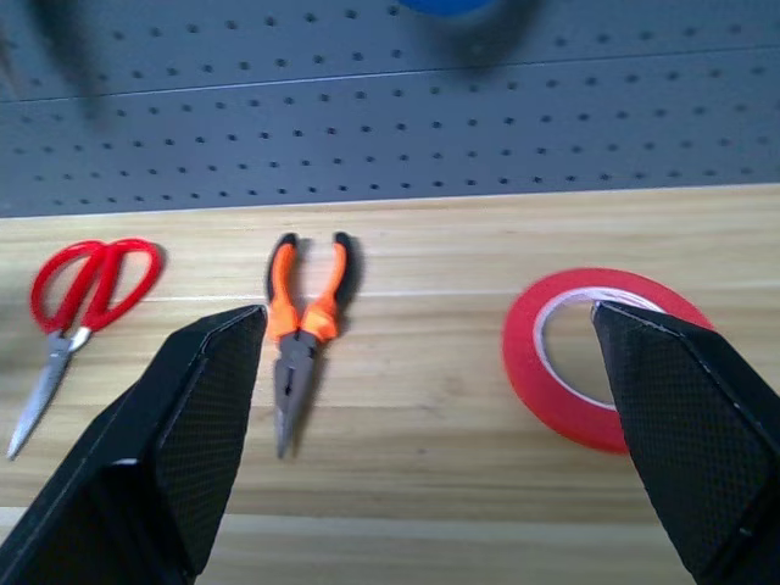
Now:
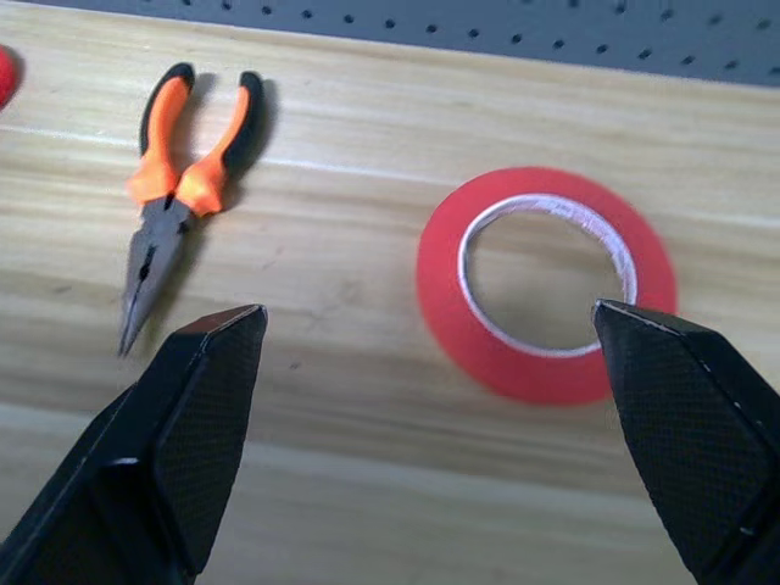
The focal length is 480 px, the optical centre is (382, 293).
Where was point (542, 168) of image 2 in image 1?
[584, 269]
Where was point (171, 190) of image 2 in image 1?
[297, 325]
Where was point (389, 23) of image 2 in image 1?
[437, 183]
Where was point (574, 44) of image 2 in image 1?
[583, 177]
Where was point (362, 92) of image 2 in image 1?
[426, 234]
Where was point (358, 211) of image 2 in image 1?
[445, 322]
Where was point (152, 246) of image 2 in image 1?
[291, 369]
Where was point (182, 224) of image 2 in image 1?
[311, 349]
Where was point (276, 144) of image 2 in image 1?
[368, 282]
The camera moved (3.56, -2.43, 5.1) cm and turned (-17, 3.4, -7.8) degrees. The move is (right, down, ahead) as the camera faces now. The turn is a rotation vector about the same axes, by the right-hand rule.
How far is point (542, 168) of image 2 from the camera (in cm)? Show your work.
In image 1: (584, 269)
Lens distortion: small
With the camera's turn undone = (584, 269) rotated by (17, -3.4, 7.8) degrees = (572, 150)
Parallax in x = 572 − 542 = 30 px
Pixels from centre = 572 − 382 = 190 px
Depth = (focal length × move right − pixels from centre × move ahead) / parallax = (480 × 3.56 − 190 × 5.1) / 30 = (1708.8 − 969) / 30 = 739.8 / 30 = 24.7 cm
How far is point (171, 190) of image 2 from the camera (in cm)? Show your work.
In image 1: (297, 325)
Lens distortion: small
With the camera's turn undone = (297, 325) rotated by (17, -3.4, 7.8) degrees = (271, 166)
Parallax in x = 271 − 171 = 100 px
Pixels from centre = 271 − 382 = -111 px
Depth = (focal length × move right − pixels from centre × move ahead) / parallax = (480 × 3.56 − (-111) × 5.1) / 100 = (1708.8 − (-566.1)) / 100 = 2274.9 / 100 = 22.7 cm
